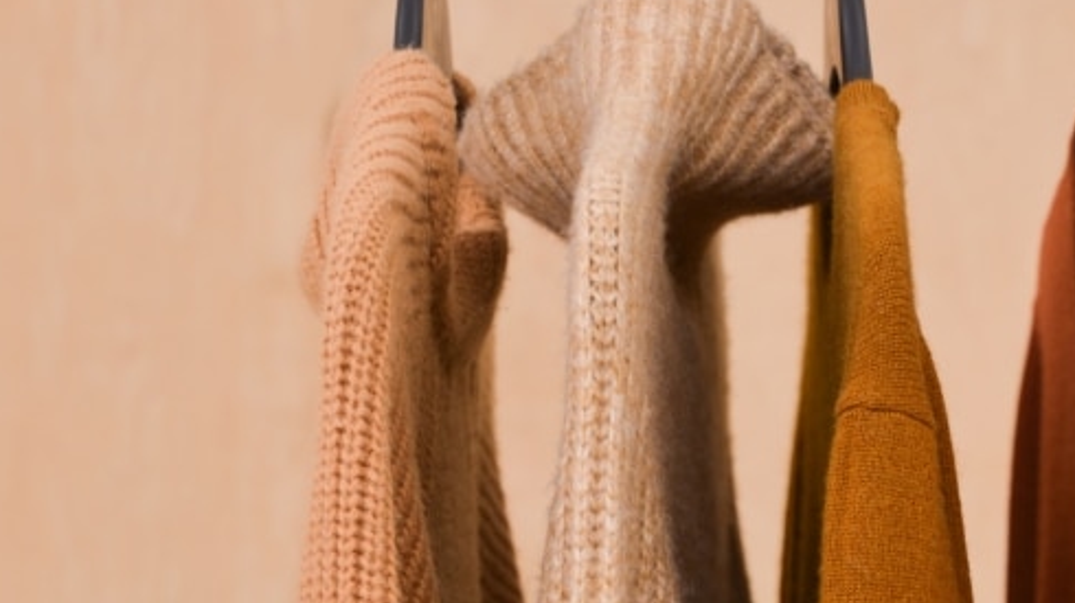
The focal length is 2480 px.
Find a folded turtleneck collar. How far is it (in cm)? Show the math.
Pixel: (659, 106)
Endpoints: (464, 123), (823, 95)
Size in the image = √((823 − 464)² + (123 − 95)²) = 360 px
Actual size ≈ 11.1 cm
Distance from the camera = focal length × actual size ÷ size in the image = 2480 × 11.1 ÷ 360 = 76.5 cm
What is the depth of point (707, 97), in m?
0.745
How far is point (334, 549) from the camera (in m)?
0.660
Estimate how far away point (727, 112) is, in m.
0.757
